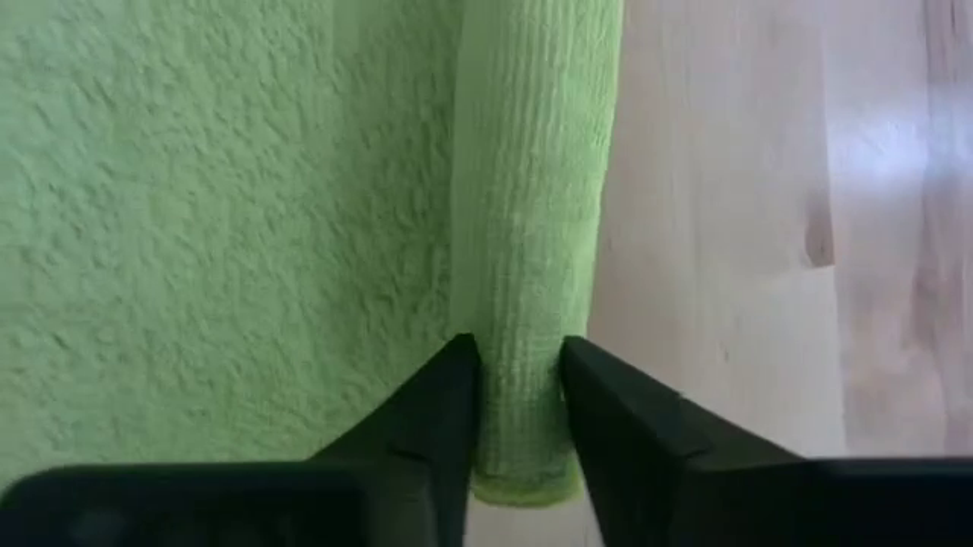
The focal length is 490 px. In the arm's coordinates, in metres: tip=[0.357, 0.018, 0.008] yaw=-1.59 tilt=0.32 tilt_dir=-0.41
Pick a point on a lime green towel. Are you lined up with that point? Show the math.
Lime green towel: at (248, 137)
Where the gripper would land: (534, 358)
Error right in the image: about -0.065 m
Error up in the image: about 0.051 m
Image right, in the arm's axes = (cos(yaw), sin(yaw)) = (cos(-1.59), sin(-1.59)) = (-0.019, -1.000)
Image up, in the arm's axes = (-sin(yaw), cos(yaw)) = (1.000, -0.019)
Move = error right * image right + error up * image up = -0.065 * (-0.019, -1.000) + 0.051 * (1.000, -0.019) = (0.052, 0.064) m
New position = tip + move = (0.357, 0.018) + (0.052, 0.064) = (0.409, 0.082) m
Length of the move = sqrt(0.052^2 + 0.064^2) = 0.082 m
Lined up (within 0.02 m)? 0.082 >= 0.02, so no
